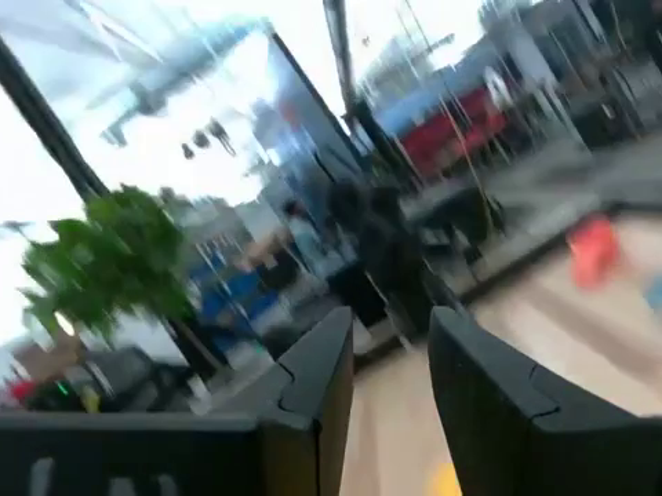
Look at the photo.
Relative to the camera, is pixel column 115, row 105 farther off than pixel column 47, row 55? Return a boolean.
=> true
Please compute the straight-line distance between pixel column 413, row 400 and pixel column 356, row 170. (Unit: inches)
=> about 24.5 inches
What's the range from the camera to pixel column 211, row 66 in inches?
=> about 154.5 inches
How far would I have to move to get from pixel column 47, row 55 to pixel column 115, row 105 in a straight line in inches?
=> about 22.6 inches
How far does the camera sit from pixel column 414, row 211 in inches?
=> about 46.5 inches
Find the distance between pixel column 356, row 170 and the camera. (Unit: inches)
=> about 42.3 inches
